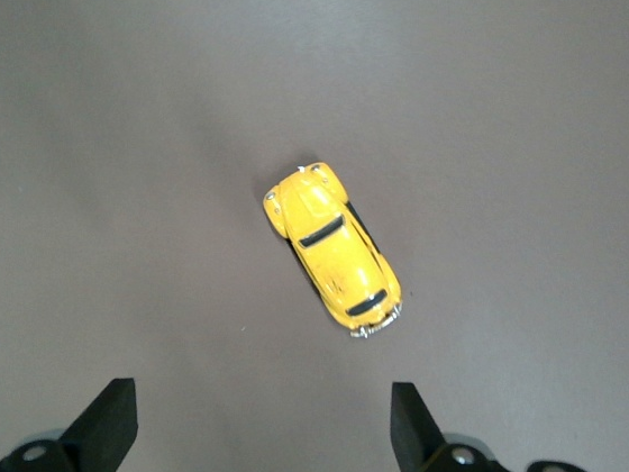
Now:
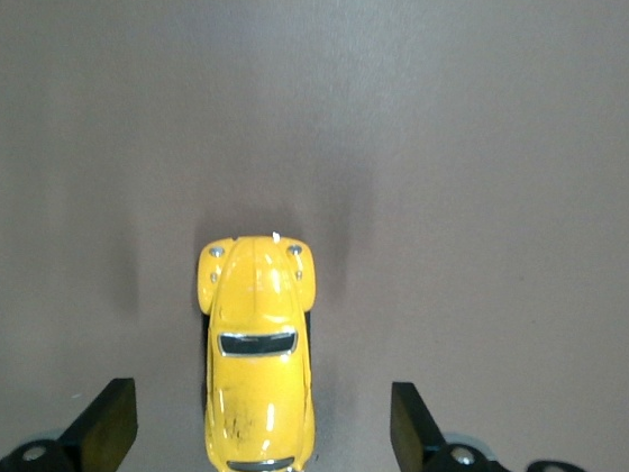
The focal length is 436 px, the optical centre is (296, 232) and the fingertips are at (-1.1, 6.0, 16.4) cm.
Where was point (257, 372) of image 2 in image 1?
[330, 247]
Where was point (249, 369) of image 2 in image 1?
[325, 248]
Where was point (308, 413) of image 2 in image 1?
[378, 258]
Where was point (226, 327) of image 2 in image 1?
[300, 234]
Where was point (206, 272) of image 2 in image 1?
[271, 211]
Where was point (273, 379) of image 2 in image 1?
[342, 246]
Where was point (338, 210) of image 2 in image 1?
[333, 129]
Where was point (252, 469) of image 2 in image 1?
[364, 309]
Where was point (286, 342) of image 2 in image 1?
[338, 221]
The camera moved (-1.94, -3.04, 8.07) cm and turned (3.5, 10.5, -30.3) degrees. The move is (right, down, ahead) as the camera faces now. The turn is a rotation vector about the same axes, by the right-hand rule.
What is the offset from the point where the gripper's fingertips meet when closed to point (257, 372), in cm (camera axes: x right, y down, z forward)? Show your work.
Match in image 1: (330, 247)
Lens distortion: small
Corrected for the turn = (330, 247) rotated by (-3.5, -10.5, 30.3) degrees = (234, 267)
Disparity in y = 267 - 372 = -105 px
Pixels from centre = 267 - 232 = 35 px
Depth = (focal length × move down - pixels from centre × move ahead) / disparity = (436 × (-3.04) - 35 × 8.07) / (-105) = (-1325.44 - 282.45) / (-105) = -1607.89 / (-105) = 15.3 cm
Right of the camera = (x - centre x) × depth / focal length = (257 - 296) × 15.3 / 436 = -1.4 cm
Down from the camera = (y - centre y) × depth / focal length = (372 - 232) × 15.3 / 436 = 4.9 cm
Offset = (right, down, depth) - fingertips = (-1.4, 4.9, 15.3) - (-1.1, 6.0, 16.4) = (-0.3, -1.1, -1.1) cm
Between the fingers? maybe
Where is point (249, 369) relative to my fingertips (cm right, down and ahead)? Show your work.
Match in image 1: (325, 248)
Lens distortion: small
Corrected for the turn = (325, 248) rotated by (-3.5, -10.5, 30.3) degrees = (229, 266)
Disparity in y = 266 - 369 = -103 px
Pixels from centre = 266 - 232 = 34 px
Depth = (focal length × move down - pixels from centre × move ahead) / disparity = (436 × (-3.04) - 34 × 8.07) / (-103) = (-1325.44 - 274.38) / (-103) = -1599.82 / (-103) = 15.5 cm
Right of the camera = (x - centre x) × depth / focal length = (249 - 296) × 15.5 / 436 = -1.7 cm
Down from the camera = (y - centre y) × depth / focal length = (369 - 232) × 15.5 / 436 = 4.9 cm
Offset = (right, down, depth) - fingertips = (-1.7, 4.9, 15.5) - (-1.1, 6.0, 16.4) = (-0.6, -1.1, -0.9) cm
Between the fingers? maybe
